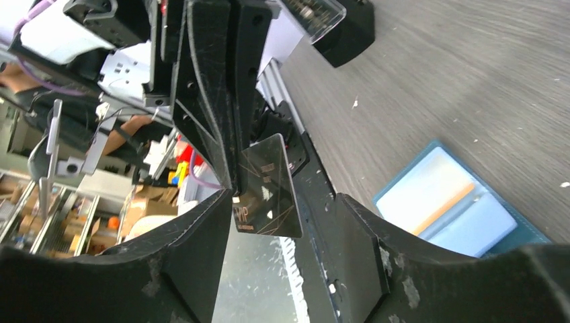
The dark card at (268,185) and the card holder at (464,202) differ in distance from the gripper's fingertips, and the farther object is the card holder.
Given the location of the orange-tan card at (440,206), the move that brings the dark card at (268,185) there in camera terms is 0.163 metres to the right, 0.029 metres down and 0.104 metres forward.
